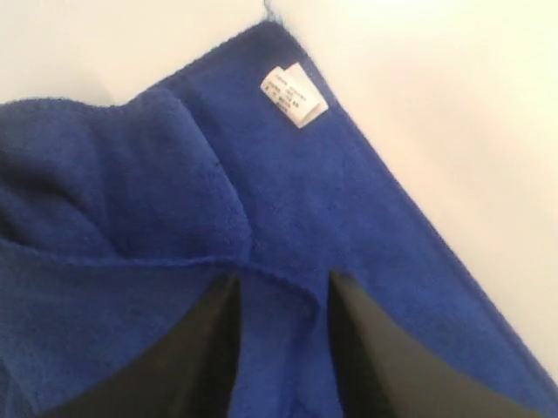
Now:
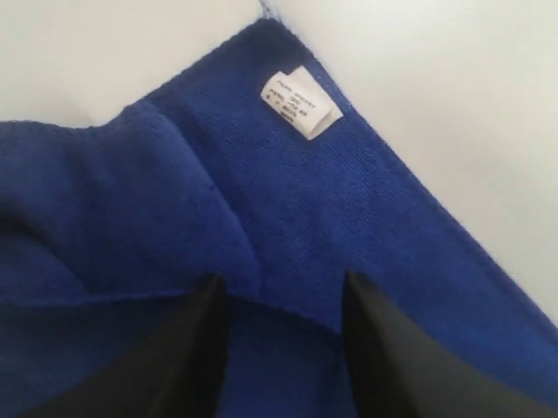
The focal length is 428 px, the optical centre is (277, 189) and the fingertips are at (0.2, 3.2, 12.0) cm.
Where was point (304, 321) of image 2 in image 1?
[291, 285]
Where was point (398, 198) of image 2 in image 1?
[369, 181]
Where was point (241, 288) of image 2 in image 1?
[236, 249]
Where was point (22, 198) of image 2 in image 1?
[57, 164]
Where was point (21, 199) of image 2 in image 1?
[57, 164]
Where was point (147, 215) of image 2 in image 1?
[161, 183]
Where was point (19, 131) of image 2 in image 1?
[55, 107]
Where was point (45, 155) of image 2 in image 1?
[75, 129]
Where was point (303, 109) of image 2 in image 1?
[296, 101]
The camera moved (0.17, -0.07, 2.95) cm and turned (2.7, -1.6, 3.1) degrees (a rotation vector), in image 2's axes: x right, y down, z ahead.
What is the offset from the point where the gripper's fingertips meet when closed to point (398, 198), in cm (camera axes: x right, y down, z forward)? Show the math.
In image 1: (369, 181)
Lens distortion: small
Without the rotation = (369, 181) rotated by (-2.7, 1.6, -3.1) degrees = (382, 196)
Shift in x = 382 - 398 = -16 px
Pixels from centre = 382 - 277 = 105 px
Depth = (focal length * move right - pixels from centre * move ahead) / shift = (428 * 0.17 - 105 * 2.95) / (-16) = (72.76 - 309.75) / (-16) = -236.99 / (-16) = 14.8 cm
Right of the camera = (x - centre x) * depth / focal length = (398 - 277) * 14.8 / 428 = 4.2 cm
Down from the camera = (y - centre y) * depth / focal length = (198 - 189) * 14.8 / 428 = 0.3 cm
Offset = (right, down, depth) - fingertips = (4.2, 0.3, 14.8) - (0.2, 3.2, 12.0) = (4.0, -2.9, 2.8) cm
Between the fingers? no
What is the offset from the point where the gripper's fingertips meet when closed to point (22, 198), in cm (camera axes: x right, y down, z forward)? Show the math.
In image 1: (57, 164)
Lens distortion: small
Without the rotation = (57, 164) rotated by (-2.7, 1.6, -3.1) degrees = (72, 196)
Shift in x = 72 - 22 = 50 px
Pixels from centre = 72 - 277 = -205 px
Depth = (focal length * move right - pixels from centre * move ahead) / shift = (428 * 0.17 - (-205) * 2.95) / 50 = (72.76 - (-604.75)) / 50 = 677.51 / 50 = 13.6 cm
Right of the camera = (x - centre x) * depth / focal length = (22 - 277) * 13.6 / 428 = -8.1 cm
Down from the camera = (y - centre y) * depth / focal length = (198 - 189) * 13.6 / 428 = 0.3 cm
Offset = (right, down, depth) - fingertips = (-8.1, 0.3, 13.6) - (0.2, 3.2, 12.0) = (-8.3, -2.9, 1.6) cm
Between the fingers? no
